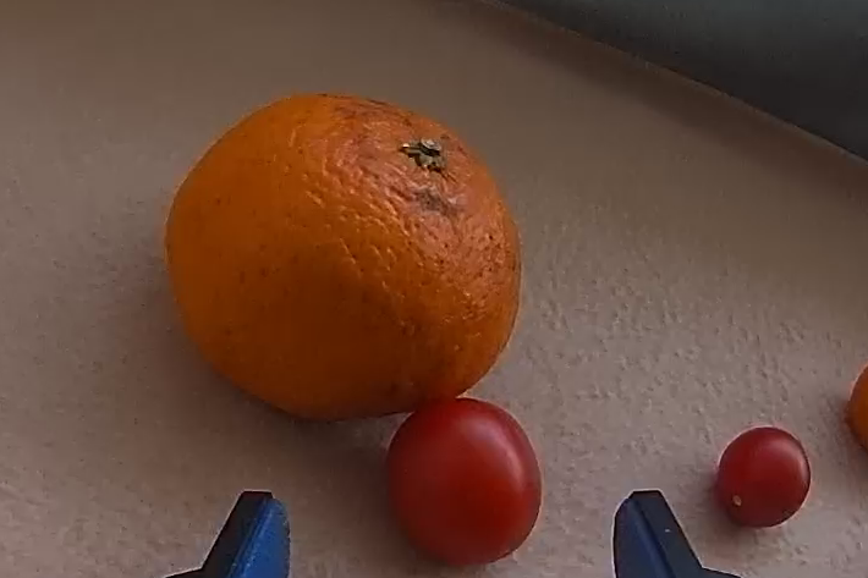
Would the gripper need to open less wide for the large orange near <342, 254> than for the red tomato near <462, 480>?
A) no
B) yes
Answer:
A
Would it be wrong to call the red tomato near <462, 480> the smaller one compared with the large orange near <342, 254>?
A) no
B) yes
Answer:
A
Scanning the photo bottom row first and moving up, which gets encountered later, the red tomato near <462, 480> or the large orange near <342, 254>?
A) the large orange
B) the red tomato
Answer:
A
